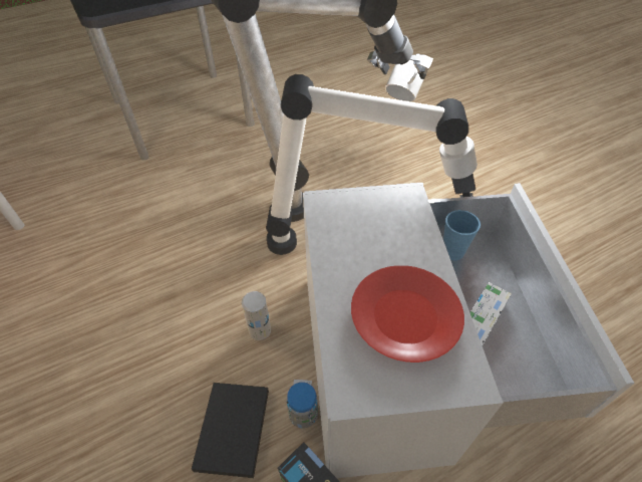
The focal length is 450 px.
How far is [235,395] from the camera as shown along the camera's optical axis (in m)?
0.960

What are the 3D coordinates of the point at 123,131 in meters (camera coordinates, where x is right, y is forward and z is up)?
(-0.697, 1.609, 0.389)

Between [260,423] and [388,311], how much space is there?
1.273 ft

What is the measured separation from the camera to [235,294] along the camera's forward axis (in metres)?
1.153

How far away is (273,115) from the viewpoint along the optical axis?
1.052 metres

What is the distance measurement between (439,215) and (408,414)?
48.9cm

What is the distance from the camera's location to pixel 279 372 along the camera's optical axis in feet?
3.339

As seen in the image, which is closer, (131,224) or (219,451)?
(219,451)

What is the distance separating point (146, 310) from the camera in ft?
3.687

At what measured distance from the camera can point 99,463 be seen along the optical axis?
2.938 ft

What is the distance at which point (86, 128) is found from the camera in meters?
1.621

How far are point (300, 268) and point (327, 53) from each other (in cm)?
116.6

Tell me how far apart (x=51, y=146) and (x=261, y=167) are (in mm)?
736

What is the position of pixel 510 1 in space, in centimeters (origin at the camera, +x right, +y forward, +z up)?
(95.9, 230.6, 121.4)

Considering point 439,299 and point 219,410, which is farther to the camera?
point 219,410

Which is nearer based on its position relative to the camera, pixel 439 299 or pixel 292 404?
pixel 439 299

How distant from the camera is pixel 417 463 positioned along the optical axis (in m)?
0.853

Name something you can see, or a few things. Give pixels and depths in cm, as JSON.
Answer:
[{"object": "plate", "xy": [407, 313], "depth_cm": 74.2}, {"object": "cup", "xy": [460, 225], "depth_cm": 99.9}, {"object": "jar", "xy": [302, 405], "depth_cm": 86.9}, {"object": "box", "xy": [231, 431], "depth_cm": 91.2}]
